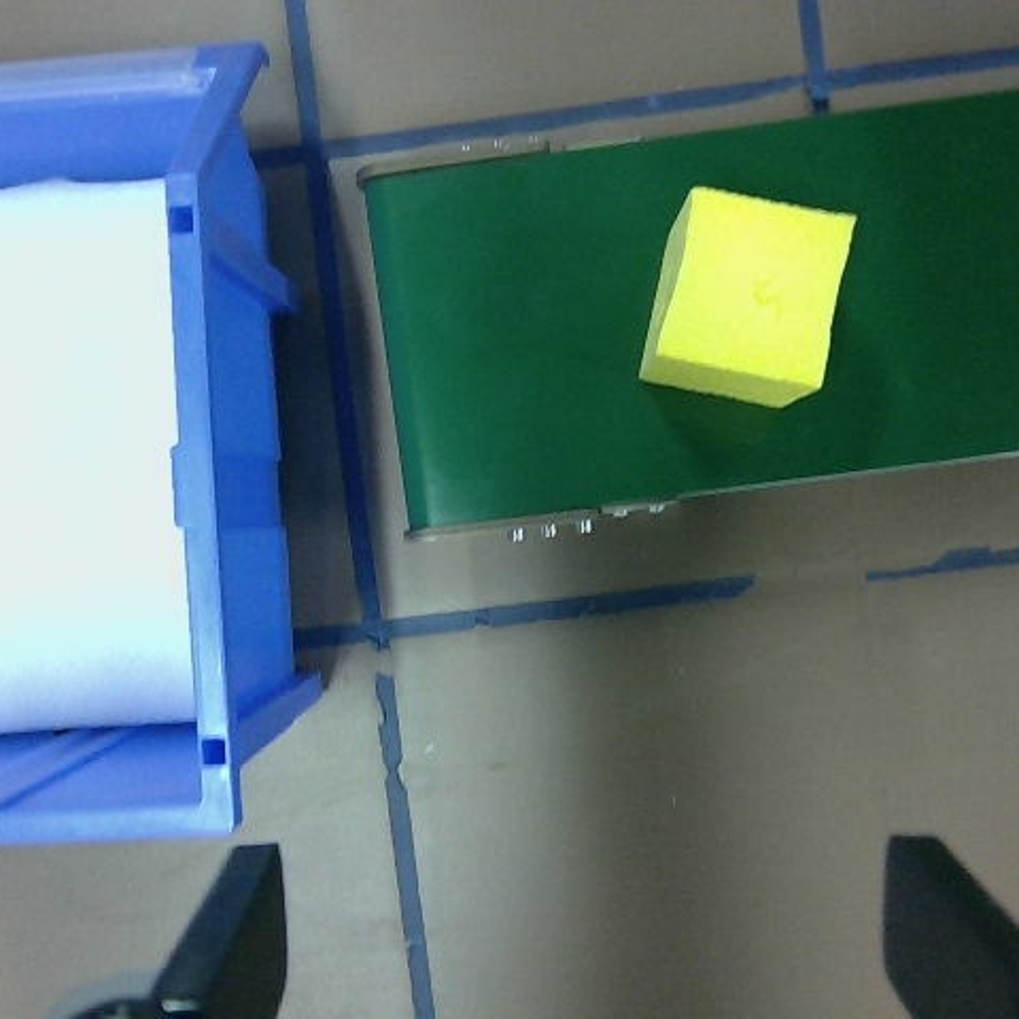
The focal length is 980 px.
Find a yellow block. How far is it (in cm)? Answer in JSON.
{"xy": [748, 294], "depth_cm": 35.4}
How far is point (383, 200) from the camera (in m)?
0.405
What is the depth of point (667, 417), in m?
0.397
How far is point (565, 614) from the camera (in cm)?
47.1
